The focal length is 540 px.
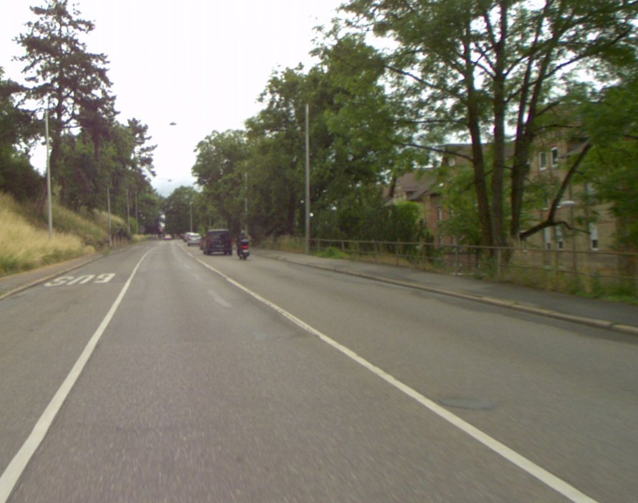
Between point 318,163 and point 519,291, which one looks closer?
point 519,291

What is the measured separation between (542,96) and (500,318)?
17.6m

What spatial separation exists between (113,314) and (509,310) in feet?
25.3

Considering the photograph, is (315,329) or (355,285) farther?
(355,285)

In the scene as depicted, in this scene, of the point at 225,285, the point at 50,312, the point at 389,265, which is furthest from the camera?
the point at 389,265

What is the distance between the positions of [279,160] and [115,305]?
2918 centimetres

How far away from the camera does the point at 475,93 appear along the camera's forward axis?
1707cm

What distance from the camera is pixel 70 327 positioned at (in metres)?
9.09

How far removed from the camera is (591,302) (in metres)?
12.4

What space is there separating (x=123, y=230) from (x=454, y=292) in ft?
204

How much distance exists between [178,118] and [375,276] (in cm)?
1844

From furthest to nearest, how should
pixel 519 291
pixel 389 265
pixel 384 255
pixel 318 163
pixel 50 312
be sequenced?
pixel 318 163
pixel 384 255
pixel 389 265
pixel 519 291
pixel 50 312

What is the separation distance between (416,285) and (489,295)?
2.44m

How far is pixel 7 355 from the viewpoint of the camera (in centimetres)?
689

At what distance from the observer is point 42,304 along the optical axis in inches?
478

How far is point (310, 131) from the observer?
122ft

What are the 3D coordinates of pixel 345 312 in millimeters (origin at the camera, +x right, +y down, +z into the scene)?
(367, 1123, 10517)

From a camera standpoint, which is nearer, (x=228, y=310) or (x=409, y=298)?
(x=228, y=310)

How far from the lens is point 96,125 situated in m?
38.1

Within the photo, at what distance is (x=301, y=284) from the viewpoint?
15914 millimetres

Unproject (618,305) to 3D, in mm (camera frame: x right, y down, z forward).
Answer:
(5182, 987, 12029)

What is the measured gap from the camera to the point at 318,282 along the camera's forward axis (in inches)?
646

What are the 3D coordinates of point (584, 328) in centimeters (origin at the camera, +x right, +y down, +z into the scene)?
(394, 120, 1022)
